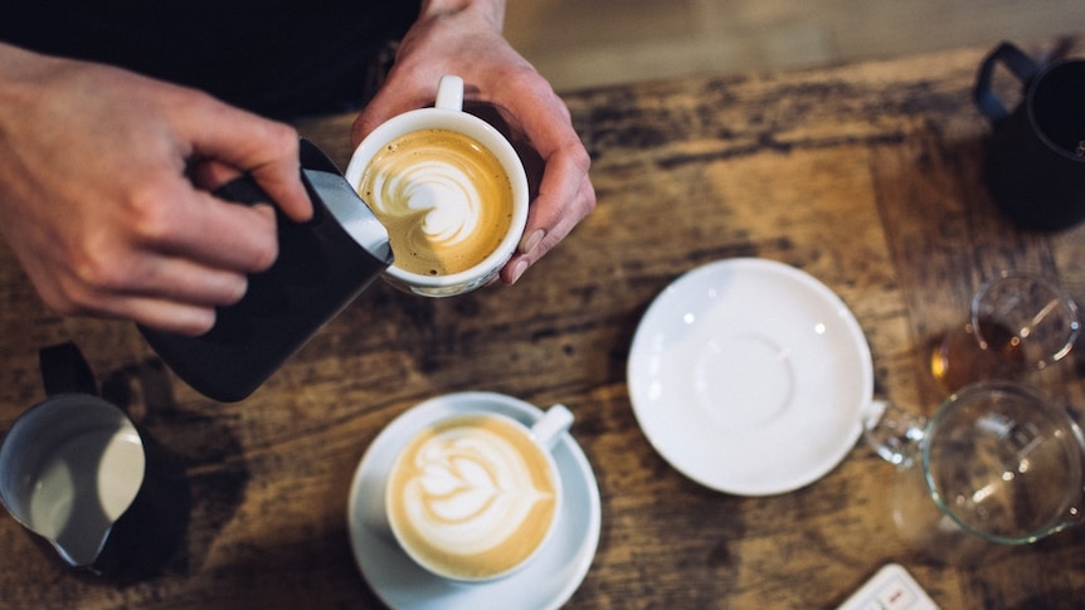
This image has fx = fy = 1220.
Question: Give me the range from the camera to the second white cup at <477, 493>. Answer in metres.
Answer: Somewhere near 0.679 metres.

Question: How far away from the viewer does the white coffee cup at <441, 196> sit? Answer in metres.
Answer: About 0.621 metres from the camera.

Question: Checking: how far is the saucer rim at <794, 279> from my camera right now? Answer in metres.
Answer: 0.743 metres from the camera.

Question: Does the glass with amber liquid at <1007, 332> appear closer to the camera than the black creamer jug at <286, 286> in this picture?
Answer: no

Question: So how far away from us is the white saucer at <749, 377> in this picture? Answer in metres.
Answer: 0.744 metres.

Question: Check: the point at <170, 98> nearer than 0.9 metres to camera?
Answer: yes

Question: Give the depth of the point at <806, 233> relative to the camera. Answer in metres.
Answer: Maybe 0.764 metres.

